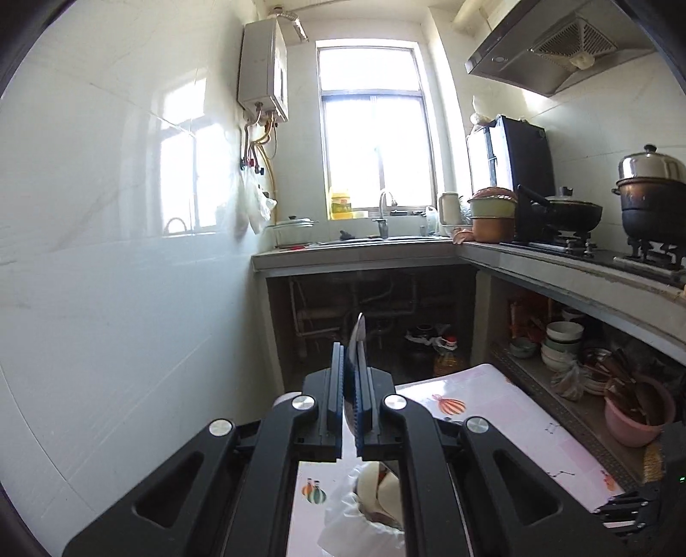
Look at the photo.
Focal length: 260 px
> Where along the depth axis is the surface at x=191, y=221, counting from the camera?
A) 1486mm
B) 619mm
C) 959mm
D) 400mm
B
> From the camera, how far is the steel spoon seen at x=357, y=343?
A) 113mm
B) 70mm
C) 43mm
A
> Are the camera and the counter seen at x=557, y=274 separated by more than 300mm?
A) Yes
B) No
A
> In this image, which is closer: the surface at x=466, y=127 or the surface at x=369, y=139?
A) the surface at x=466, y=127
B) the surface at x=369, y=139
A
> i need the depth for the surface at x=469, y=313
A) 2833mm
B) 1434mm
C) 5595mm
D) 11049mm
B
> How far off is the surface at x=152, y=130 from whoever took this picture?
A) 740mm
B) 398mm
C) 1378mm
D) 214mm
B
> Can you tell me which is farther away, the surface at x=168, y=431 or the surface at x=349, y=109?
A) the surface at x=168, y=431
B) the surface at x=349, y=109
B
